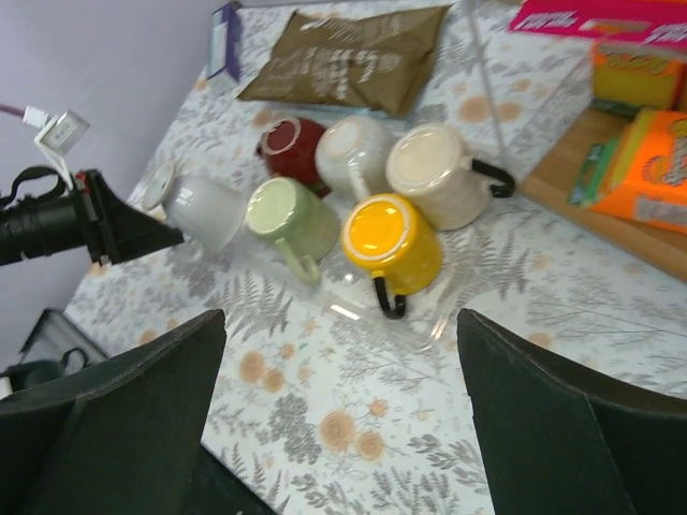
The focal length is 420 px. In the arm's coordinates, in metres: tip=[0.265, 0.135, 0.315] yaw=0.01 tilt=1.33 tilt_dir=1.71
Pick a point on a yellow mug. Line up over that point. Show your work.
Yellow mug: pixel (388, 238)
Where the gripper would land: (497, 400)
Offset right in the picture ~ -0.066 m
Offset up in the picture ~ 0.145 m
Picture right, in the arm's axes = (cos(yaw), sin(yaw)) = (cos(0.01), sin(0.01)) = (1.000, 0.010)
Picture up, in the arm's axes = (-sin(yaw), cos(yaw)) = (-0.010, 1.000)
Move = offset right * picture right + offset up * picture up = -0.066 * (1.000, 0.010) + 0.145 * (-0.010, 1.000) = (-0.067, 0.144) m
Target = tip + move = (0.265, 0.135) + (-0.067, 0.144) = (0.198, 0.279) m
Length of the move = sqrt((-0.067)**2 + 0.144**2) = 0.159 m
Lined up before moving (within 0.02 m)? 0.159 >= 0.02, so no
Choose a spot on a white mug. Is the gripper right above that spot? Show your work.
White mug: pixel (433, 171)
Where the gripper would land: (497, 400)
Offset right in the picture ~ -0.014 m
Offset up in the picture ~ 0.202 m
Picture right, in the arm's axes = (cos(yaw), sin(yaw)) = (cos(0.01), sin(0.01)) = (1.000, 0.010)
Picture up, in the arm's axes = (-sin(yaw), cos(yaw)) = (-0.010, 1.000)
Move = offset right * picture right + offset up * picture up = -0.014 * (1.000, 0.010) + 0.202 * (-0.010, 1.000) = (-0.016, 0.202) m
Target = tip + move = (0.265, 0.135) + (-0.016, 0.202) = (0.249, 0.337) m
Length of the move = sqrt((-0.016)**2 + 0.202**2) = 0.203 m
Lined up (within 0.02 m)? 0.203 >= 0.02, so no
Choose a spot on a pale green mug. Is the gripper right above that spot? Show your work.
Pale green mug: pixel (287, 215)
Where the gripper would land: (497, 400)
Offset right in the picture ~ -0.183 m
Offset up in the picture ~ 0.200 m
Picture right, in the arm's axes = (cos(yaw), sin(yaw)) = (cos(0.01), sin(0.01)) = (1.000, 0.010)
Picture up, in the arm's axes = (-sin(yaw), cos(yaw)) = (-0.010, 1.000)
Move = offset right * picture right + offset up * picture up = -0.183 * (1.000, 0.010) + 0.200 * (-0.010, 1.000) = (-0.185, 0.198) m
Target = tip + move = (0.265, 0.135) + (-0.185, 0.198) = (0.080, 0.333) m
Length of the move = sqrt((-0.185)**2 + 0.198**2) = 0.271 m
Lined up (within 0.02 m)? 0.271 >= 0.02, so no
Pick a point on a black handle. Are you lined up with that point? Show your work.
Black handle: pixel (397, 313)
Where the gripper would land: (497, 400)
Offset right in the picture ~ -0.084 m
Offset up in the picture ~ 0.090 m
Picture right, in the arm's axes = (cos(yaw), sin(yaw)) = (cos(0.01), sin(0.01)) = (1.000, 0.010)
Picture up, in the arm's axes = (-sin(yaw), cos(yaw)) = (-0.010, 1.000)
Move = offset right * picture right + offset up * picture up = -0.084 * (1.000, 0.010) + 0.090 * (-0.010, 1.000) = (-0.085, 0.089) m
Target = tip + move = (0.265, 0.135) + (-0.085, 0.089) = (0.180, 0.224) m
Length of the move = sqrt((-0.085)**2 + 0.089**2) = 0.123 m
Lined up (within 0.02 m)? 0.123 >= 0.02, so no
